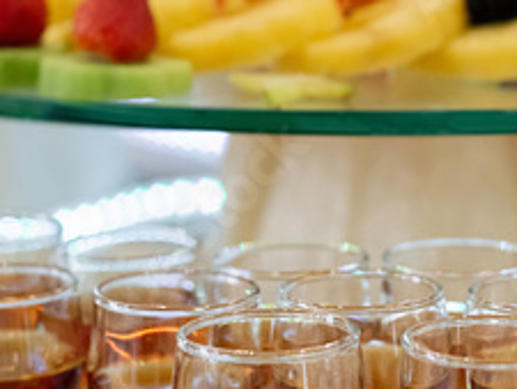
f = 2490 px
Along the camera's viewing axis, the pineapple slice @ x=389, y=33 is 84 cm out.
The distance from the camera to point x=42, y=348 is 74 cm.
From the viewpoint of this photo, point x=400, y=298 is 75 cm away.
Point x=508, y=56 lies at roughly 85 cm from the camera.
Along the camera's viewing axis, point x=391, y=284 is 75 cm out.
